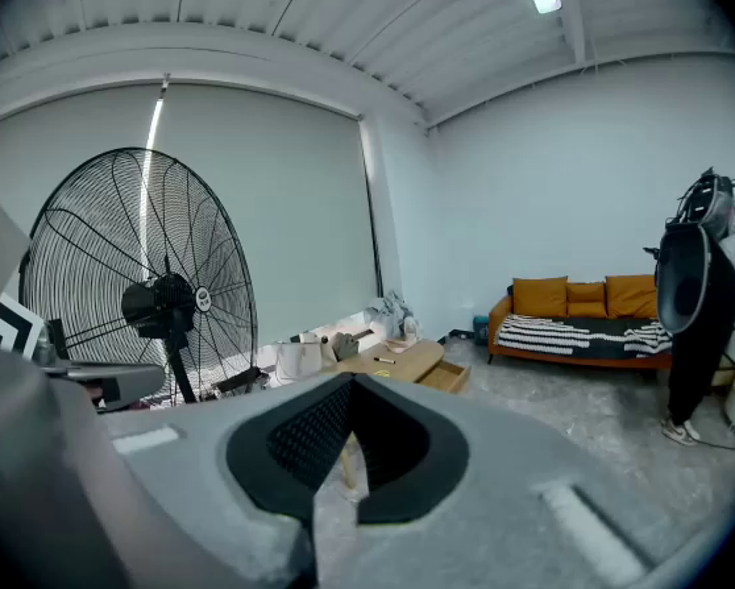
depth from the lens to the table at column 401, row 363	1.18 metres.
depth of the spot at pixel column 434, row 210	2.08 metres.
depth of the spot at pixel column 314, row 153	1.31 metres.
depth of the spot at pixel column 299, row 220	1.30 metres.
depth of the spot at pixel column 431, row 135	2.04 metres.
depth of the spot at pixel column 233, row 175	0.95 metres.
